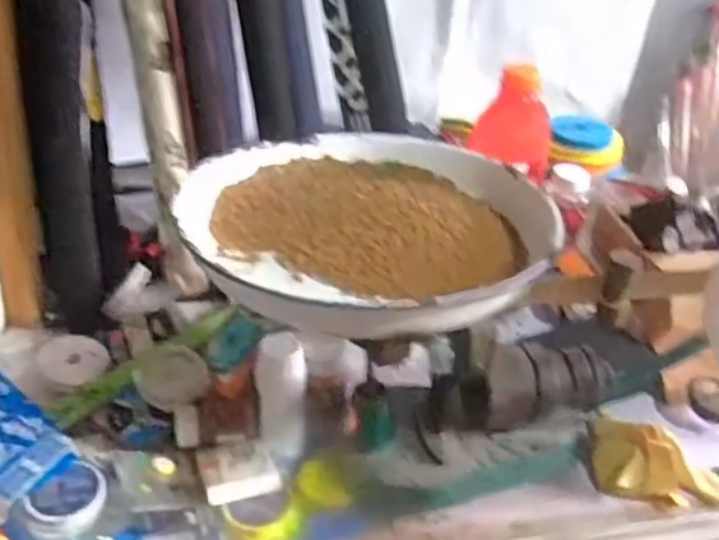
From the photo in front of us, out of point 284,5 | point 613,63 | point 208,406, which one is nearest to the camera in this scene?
point 208,406

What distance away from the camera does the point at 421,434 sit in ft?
1.984

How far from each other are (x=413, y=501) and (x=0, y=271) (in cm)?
46.2

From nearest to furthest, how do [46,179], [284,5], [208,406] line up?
[208,406], [46,179], [284,5]

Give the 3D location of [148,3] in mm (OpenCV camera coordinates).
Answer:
(-200, -252, 714)

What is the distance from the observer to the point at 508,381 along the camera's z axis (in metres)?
0.594

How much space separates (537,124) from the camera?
0.779m

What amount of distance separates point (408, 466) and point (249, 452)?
0.473 feet

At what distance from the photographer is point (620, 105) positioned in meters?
1.235

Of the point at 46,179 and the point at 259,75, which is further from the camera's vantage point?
the point at 259,75

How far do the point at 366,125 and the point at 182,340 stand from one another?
0.332m

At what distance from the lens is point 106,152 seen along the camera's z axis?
0.787m

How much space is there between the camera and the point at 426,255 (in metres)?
0.492

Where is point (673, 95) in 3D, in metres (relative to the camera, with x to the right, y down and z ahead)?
(0.509, -0.282, 1.198)

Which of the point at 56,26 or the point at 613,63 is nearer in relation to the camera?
the point at 56,26

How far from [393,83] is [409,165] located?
10.47 inches

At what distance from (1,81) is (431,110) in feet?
1.977

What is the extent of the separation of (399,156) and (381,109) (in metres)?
0.257

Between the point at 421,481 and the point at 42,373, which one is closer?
the point at 421,481

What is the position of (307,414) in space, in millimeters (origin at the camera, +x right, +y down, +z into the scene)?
(-46, 130, 662)

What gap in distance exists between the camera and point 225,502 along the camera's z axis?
1.941 feet

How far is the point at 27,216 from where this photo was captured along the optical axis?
742 mm

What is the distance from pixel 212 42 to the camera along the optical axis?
768 millimetres
